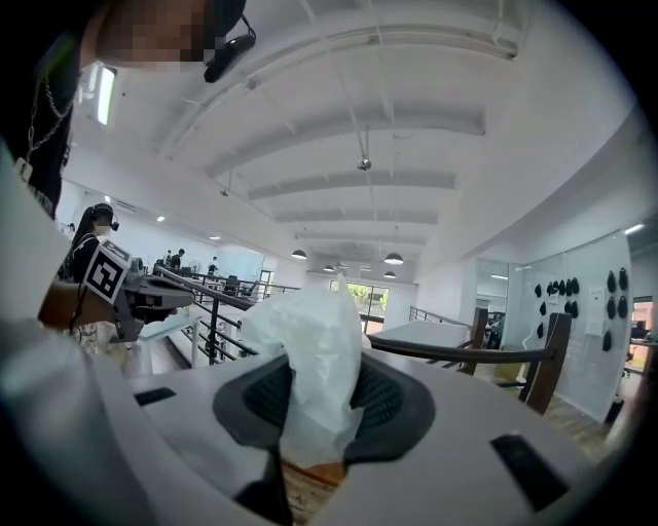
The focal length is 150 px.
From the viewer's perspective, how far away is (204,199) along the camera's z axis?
3.413 m

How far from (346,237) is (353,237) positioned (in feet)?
0.749

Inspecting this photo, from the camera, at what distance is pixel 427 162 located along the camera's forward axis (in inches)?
87.50

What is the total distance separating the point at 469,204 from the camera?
1959 mm

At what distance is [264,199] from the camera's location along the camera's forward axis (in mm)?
4369

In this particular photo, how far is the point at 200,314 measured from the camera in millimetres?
1283

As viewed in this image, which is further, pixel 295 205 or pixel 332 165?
pixel 295 205

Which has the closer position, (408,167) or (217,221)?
(408,167)

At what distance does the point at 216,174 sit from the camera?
9.430 ft

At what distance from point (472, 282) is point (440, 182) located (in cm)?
209.0

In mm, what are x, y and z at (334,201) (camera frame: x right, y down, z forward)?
(153, -1813, 4153)

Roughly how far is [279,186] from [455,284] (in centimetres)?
482.2

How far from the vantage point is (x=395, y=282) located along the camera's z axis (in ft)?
21.095

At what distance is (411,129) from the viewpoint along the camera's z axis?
1.549 metres

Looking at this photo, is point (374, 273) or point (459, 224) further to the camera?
point (374, 273)

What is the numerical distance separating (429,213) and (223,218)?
5.864m

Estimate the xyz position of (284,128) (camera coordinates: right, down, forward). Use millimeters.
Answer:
(-717, -2207, 1959)
